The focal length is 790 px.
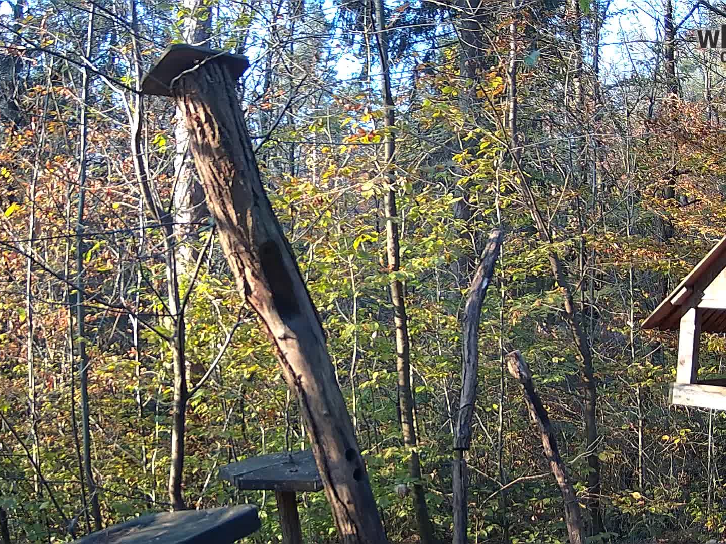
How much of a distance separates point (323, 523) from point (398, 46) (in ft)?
17.5

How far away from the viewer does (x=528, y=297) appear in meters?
7.15

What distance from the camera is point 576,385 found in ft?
27.1

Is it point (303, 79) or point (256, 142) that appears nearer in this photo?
point (303, 79)

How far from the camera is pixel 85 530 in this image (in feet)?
16.9

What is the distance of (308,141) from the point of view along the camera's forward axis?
495cm

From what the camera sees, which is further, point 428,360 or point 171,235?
point 428,360

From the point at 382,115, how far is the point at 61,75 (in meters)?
2.49

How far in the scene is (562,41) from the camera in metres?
7.30

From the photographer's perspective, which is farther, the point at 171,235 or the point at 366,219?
the point at 366,219

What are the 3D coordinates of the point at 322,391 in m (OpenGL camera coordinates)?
(-0.16, -0.47, -3.12)

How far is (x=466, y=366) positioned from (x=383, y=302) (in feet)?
7.61

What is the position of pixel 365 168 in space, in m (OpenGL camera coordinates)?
(0.02, 0.85, -6.51)

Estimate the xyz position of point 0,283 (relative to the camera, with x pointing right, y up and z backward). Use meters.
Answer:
(-2.75, -0.09, -5.94)

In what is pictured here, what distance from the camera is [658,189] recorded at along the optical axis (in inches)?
306

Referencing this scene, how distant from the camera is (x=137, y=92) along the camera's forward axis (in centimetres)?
323

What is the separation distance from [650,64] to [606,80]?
23.0 inches

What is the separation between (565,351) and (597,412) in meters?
1.04

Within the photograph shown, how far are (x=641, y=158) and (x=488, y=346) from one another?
2453mm

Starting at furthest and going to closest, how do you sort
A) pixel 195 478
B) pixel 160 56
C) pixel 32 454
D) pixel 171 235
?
pixel 195 478 > pixel 32 454 > pixel 171 235 > pixel 160 56

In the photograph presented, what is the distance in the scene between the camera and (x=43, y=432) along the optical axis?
19.1 feet

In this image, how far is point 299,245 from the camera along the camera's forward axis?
268 inches

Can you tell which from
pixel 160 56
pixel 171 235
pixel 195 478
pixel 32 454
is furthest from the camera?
pixel 195 478
